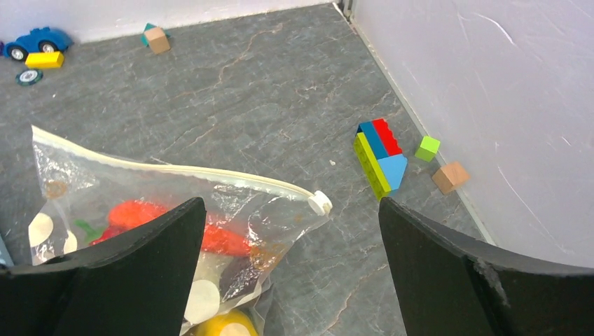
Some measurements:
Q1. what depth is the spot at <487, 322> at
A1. Roughly 6.7 centimeters

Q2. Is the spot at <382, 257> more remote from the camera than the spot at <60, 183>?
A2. Yep

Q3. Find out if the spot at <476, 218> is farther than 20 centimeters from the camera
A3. Yep

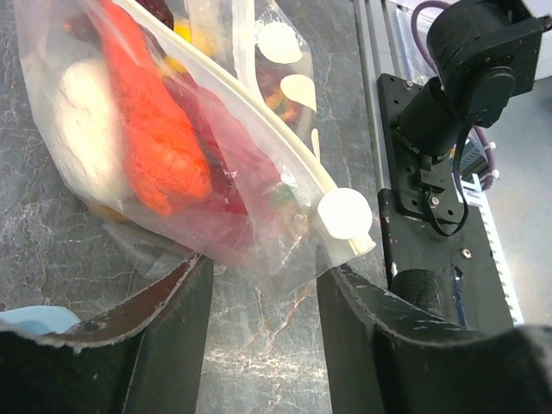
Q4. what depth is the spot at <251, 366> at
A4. Roughly 23.3 centimeters

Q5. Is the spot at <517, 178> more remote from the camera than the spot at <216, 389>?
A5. Yep

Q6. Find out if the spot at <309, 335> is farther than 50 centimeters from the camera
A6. Nope

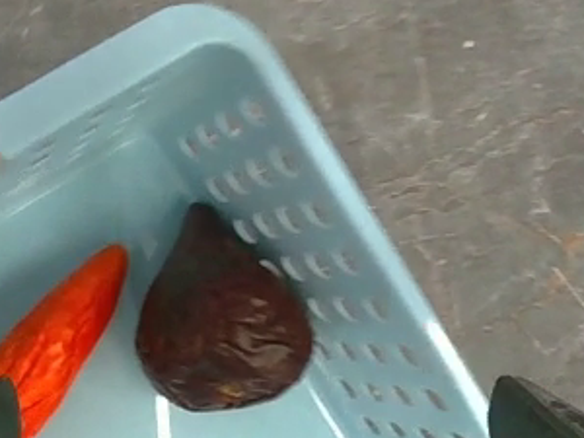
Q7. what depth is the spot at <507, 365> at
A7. Roughly 31.8 centimeters

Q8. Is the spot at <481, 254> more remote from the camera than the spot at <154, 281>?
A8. Yep

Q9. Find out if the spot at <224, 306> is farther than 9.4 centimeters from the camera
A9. Yep

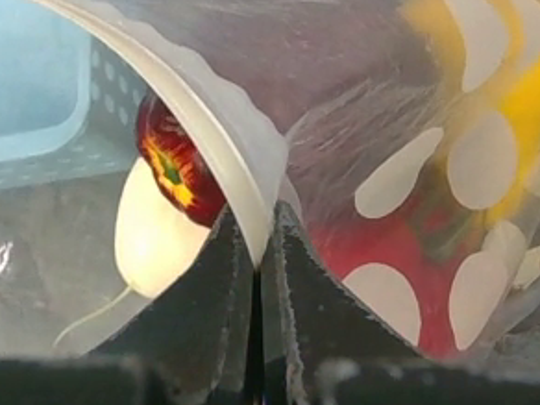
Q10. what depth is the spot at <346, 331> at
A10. Roughly 8.7 centimeters

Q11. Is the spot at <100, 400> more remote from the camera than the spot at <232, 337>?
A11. Nope

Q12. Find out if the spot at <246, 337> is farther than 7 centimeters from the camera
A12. Yep

